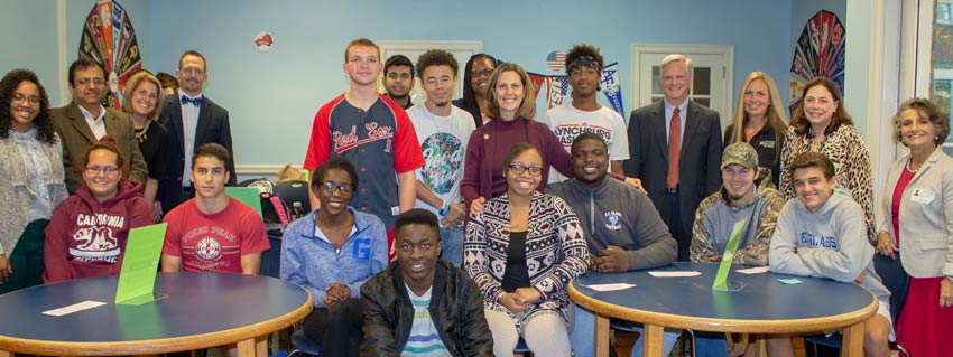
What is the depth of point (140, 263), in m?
2.311
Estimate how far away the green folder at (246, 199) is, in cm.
363.3
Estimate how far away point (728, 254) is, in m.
2.473
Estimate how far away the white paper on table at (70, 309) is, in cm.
221.5
